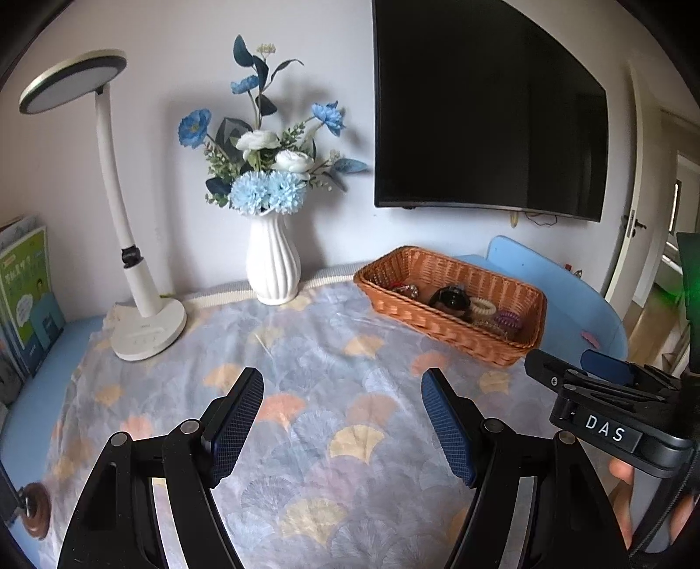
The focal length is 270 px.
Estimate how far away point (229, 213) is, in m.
0.449
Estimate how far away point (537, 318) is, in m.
0.312
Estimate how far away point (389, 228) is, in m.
0.560
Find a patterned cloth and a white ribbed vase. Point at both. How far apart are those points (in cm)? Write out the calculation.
Patterned cloth: pixel (341, 479), depth: about 21.3 cm
White ribbed vase: pixel (273, 267), depth: about 41.1 cm
Gap in the image plane: about 24.3 cm
Depth gap = 41.1 - 21.3 = 19.8 cm
Distance = sqrt(gap in the image plane^2 + depth gap^2) = sqrt(24.3^2 + 19.8^2) = 31.3 cm
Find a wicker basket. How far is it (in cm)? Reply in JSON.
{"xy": [411, 265], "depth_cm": 51.5}
